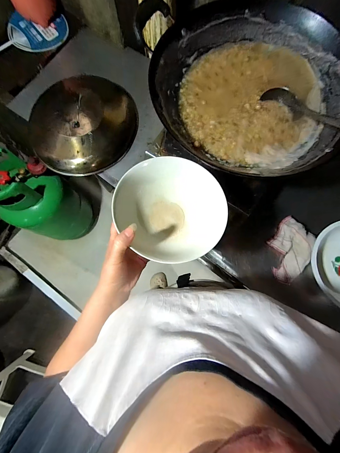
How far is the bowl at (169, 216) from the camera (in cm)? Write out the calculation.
Edges: (111, 209), (228, 209)
Actual size ~ 19.6 cm
Size in pixels = 228 - 111 = 117 px
Focal length ~ 200 px
Distance from the camera = focal length * actual size / size in pixels = 200 * 19.6 / 117 = 33.5 cm
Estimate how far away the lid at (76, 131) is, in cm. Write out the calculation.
Edges: (28, 125), (138, 125)
Actual size ~ 32.7 cm
Size in pixels = 138 - 28 = 110 px
Distance from the camera = focal length * actual size / size in pixels = 200 * 32.7 / 110 = 59.5 cm
